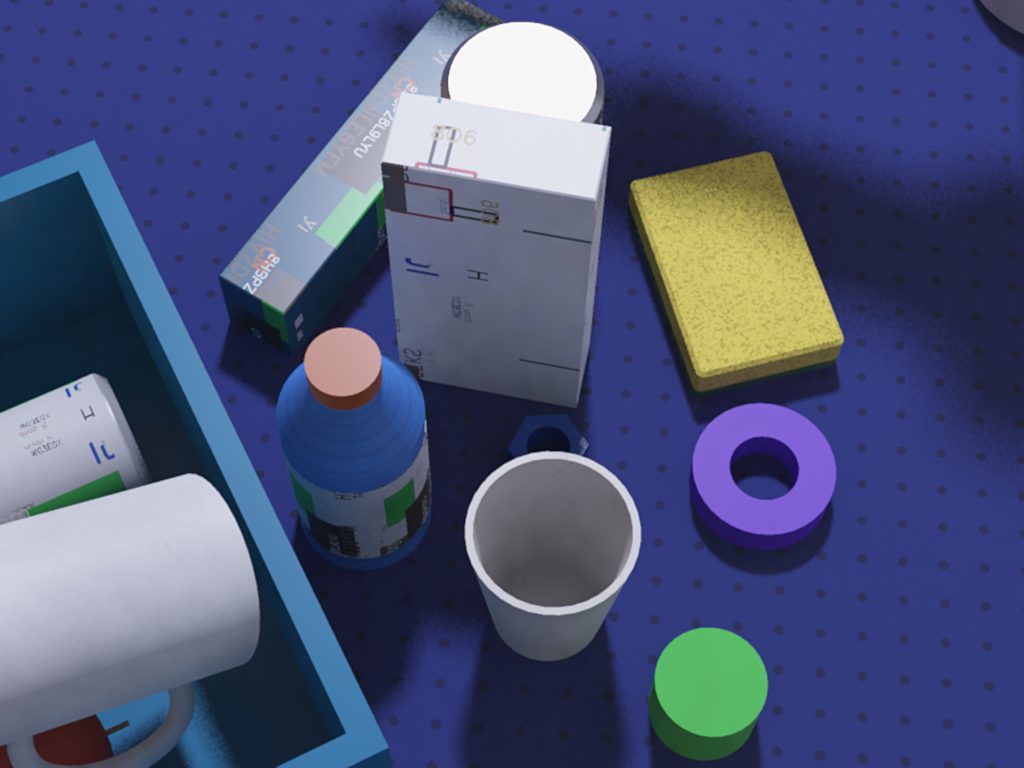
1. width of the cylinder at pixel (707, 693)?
4.7 cm
